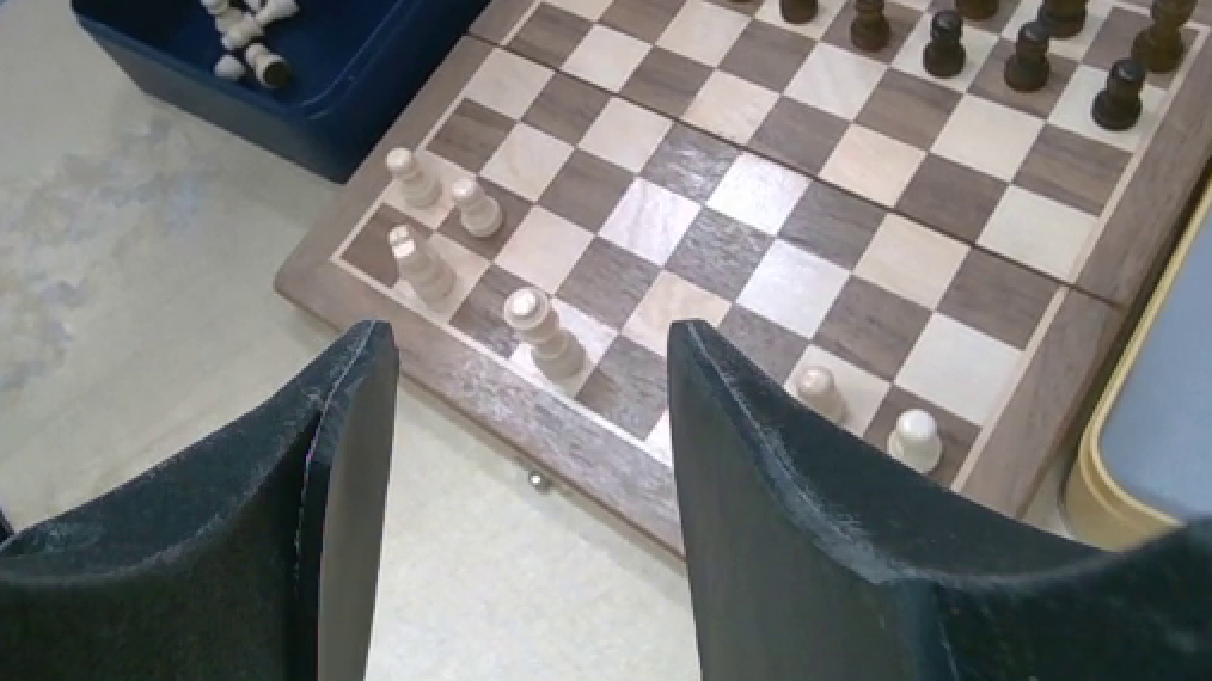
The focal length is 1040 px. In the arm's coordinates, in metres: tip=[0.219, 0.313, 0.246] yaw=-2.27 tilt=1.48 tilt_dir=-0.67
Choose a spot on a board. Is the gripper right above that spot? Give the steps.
Board: pixel (904, 223)
Spot straight below the gripper: (737, 658)
Gap right in the image ≈ 0.076 m
Gap up in the image ≈ 0.136 m
Image right, in the arm's axes = (cos(yaw), sin(yaw)) = (cos(-2.27), sin(-2.27)) = (-0.644, -0.765)
Image up, in the arm's axes = (-sin(yaw), cos(yaw)) = (0.765, -0.644)
Move = gap right * image right + gap up * image up = 0.076 * (-0.644, -0.765) + 0.136 * (0.765, -0.644) = (0.055, -0.146) m
Goal = tip + move = (0.219, 0.313) + (0.055, -0.146) = (0.274, 0.167) m
Length of the move = sqrt(0.055^2 + (-0.146)^2) = 0.156 m
Lined up (within 0.02 m)? 0.156 >= 0.02, so no
